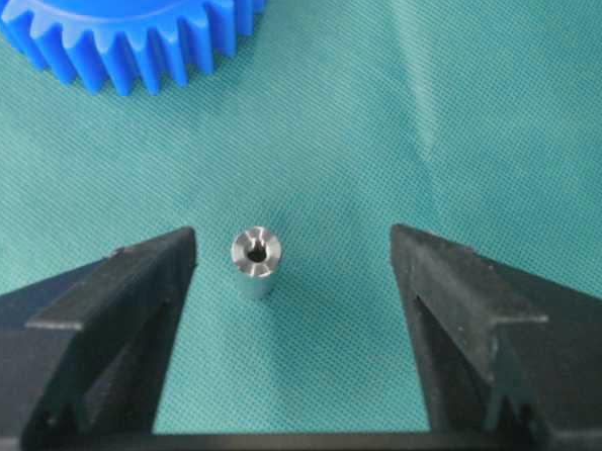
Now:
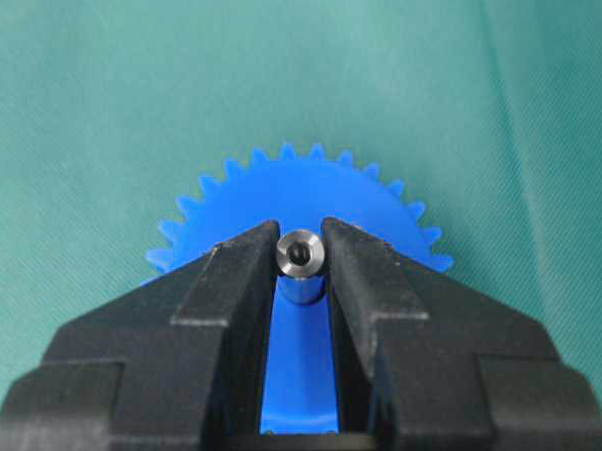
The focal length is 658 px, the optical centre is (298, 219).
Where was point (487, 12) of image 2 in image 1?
out of view
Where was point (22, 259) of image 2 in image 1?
out of view
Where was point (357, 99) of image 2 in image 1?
out of view
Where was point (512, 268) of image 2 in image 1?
out of view
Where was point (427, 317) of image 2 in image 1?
on the gripper
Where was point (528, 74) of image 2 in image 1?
out of view
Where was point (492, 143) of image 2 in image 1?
out of view
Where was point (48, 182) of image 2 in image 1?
out of view
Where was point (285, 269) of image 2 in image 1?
moved
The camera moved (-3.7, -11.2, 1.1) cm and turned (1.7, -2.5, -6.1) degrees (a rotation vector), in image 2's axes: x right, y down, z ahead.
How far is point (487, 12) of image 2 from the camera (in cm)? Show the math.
In image 1: out of view, so can't triangulate
Depth ≈ 26.0 cm
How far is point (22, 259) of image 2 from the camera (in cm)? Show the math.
In image 1: out of view, so can't triangulate
Depth ≈ 22.6 cm
